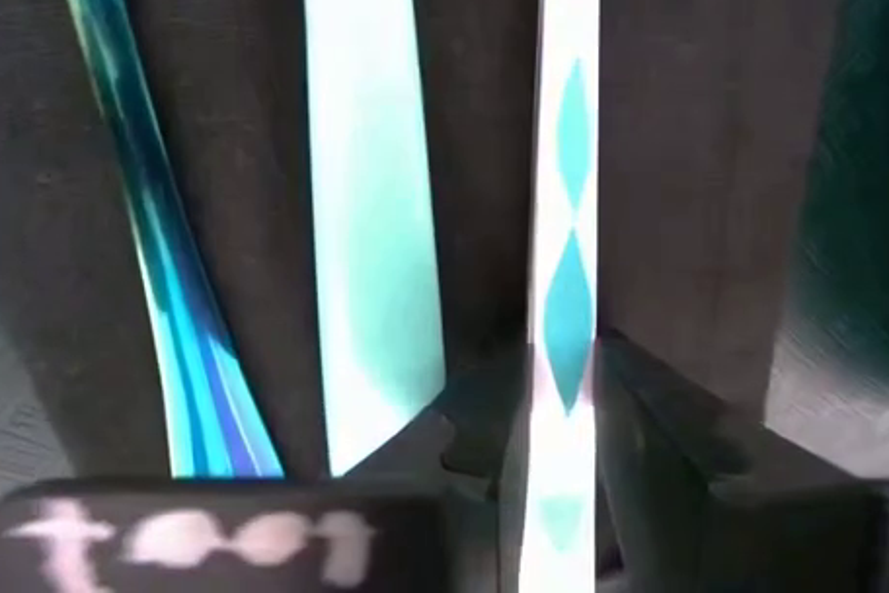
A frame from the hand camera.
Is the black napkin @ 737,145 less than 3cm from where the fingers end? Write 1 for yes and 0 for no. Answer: 0
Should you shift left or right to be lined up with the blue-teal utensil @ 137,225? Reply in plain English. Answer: To reach the blue-teal utensil @ 137,225, the hand has to go left.
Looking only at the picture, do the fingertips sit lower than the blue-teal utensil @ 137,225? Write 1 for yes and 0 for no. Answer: 1.
